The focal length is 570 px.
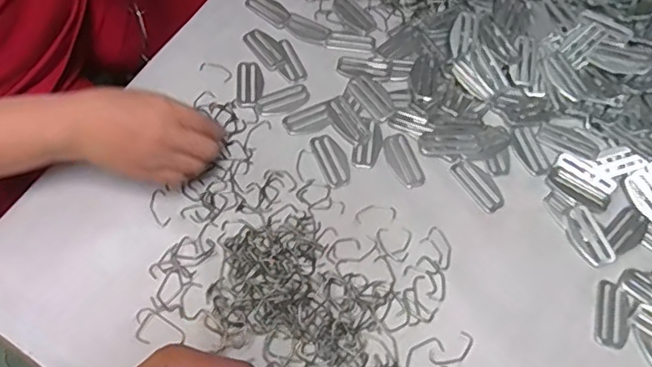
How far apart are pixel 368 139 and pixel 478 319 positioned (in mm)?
199

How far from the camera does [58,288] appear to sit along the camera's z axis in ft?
1.599

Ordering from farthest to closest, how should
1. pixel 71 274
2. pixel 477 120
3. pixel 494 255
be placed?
pixel 477 120 > pixel 494 255 > pixel 71 274

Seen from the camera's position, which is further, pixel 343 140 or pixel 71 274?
pixel 343 140

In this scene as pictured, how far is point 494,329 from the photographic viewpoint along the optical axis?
513 mm

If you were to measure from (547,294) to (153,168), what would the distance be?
36.6 centimetres

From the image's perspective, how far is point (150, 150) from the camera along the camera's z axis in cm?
45.7

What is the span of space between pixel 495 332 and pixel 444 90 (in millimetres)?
254

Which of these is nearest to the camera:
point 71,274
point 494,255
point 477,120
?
point 71,274

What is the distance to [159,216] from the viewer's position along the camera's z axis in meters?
0.516

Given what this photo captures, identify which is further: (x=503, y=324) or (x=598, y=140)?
(x=598, y=140)

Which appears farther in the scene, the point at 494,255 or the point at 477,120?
the point at 477,120

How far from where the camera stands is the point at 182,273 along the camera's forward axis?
0.497 meters

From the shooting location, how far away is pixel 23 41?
1.928 feet

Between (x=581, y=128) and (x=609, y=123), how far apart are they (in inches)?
1.08

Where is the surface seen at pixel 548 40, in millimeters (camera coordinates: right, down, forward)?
(245, -160, 656)

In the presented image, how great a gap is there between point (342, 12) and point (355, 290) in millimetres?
337

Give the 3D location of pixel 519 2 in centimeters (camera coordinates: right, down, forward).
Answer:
(22.6, -21.2, 68.7)

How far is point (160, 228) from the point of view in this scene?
0.511 metres

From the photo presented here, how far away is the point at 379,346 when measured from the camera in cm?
49.4

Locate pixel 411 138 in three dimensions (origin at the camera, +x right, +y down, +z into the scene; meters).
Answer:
(0.086, -0.047, 0.593)

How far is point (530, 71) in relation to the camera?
0.641 m

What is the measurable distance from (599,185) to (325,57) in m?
0.308
